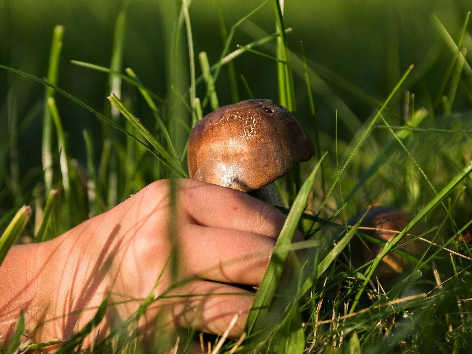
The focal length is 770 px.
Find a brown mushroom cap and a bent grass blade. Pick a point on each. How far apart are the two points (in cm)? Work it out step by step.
Brown mushroom cap: pixel (246, 145), depth ≈ 33.4 cm
Bent grass blade: pixel (279, 257), depth ≈ 30.2 cm
Offset in the image plane ≈ 4.6 cm
Depth offset = 33.4 − 30.2 = 3.2 cm
Distance = √(offset in the image plane² + depth offset²) = √(4.6² + 3.2²) = 5.6 cm
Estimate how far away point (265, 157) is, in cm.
33.5
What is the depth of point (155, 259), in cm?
31.3
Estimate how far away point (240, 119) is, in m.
0.338
